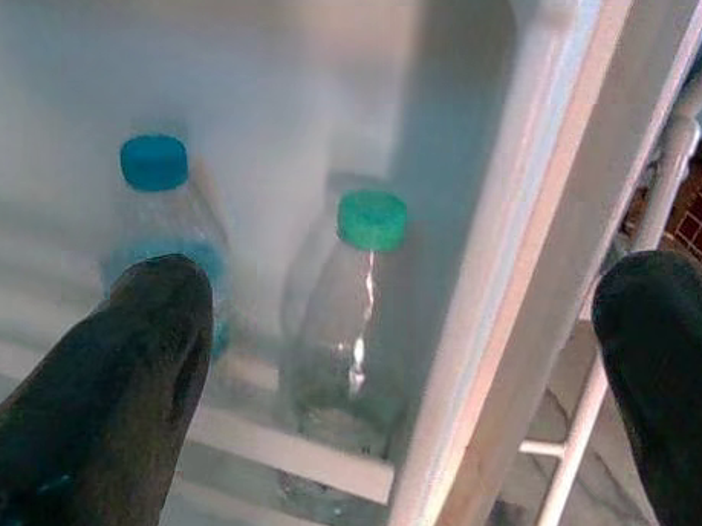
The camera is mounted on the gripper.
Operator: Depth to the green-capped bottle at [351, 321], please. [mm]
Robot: 305
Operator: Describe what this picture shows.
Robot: Two clear bottles, one with a blue cap and one with a green cap, stand in a white rack that looks like a refrigerator door shelf, with two dark gripper fingers in the foreground.
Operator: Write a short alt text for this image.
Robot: Dark gripper fingers in front of two capped clear bottles on a white door shelf.
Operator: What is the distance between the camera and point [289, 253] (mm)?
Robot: 305
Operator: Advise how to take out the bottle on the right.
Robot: Grip it gently around its upper body below the cap and lift it straight up until it clears the white rail.
